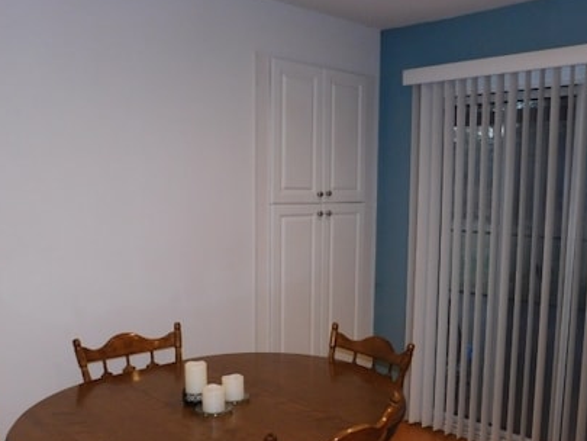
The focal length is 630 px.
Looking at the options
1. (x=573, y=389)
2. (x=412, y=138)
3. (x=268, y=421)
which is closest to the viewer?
(x=268, y=421)

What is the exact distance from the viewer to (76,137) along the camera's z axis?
2.72m

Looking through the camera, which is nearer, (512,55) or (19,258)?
(19,258)

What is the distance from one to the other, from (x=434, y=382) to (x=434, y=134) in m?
1.46

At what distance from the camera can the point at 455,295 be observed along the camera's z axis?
11.6 feet

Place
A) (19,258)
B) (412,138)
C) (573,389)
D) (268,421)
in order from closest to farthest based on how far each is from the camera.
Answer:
(268,421)
(19,258)
(573,389)
(412,138)

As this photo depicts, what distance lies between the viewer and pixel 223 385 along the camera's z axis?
2.11 meters

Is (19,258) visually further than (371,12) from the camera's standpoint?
No

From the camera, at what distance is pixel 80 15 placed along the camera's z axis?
2.71 metres

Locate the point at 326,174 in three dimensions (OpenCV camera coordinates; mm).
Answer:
(196, -261, 3677)

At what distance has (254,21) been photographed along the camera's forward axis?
330 centimetres

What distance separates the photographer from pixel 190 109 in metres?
3.08

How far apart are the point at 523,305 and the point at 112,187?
6.99 feet

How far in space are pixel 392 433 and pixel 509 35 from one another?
228 centimetres

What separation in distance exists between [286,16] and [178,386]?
81.4 inches

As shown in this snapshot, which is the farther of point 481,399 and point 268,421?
point 481,399

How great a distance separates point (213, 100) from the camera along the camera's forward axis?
3162mm

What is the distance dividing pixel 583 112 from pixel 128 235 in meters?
2.20

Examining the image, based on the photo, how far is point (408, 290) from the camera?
3.80 m

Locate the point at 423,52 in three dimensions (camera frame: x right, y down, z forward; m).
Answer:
(0.76, -0.97, 3.72)

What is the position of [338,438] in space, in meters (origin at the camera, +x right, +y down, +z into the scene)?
(0.12, 0.56, 1.58)

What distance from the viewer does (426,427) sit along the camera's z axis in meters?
3.68

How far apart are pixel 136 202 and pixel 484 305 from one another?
1912mm
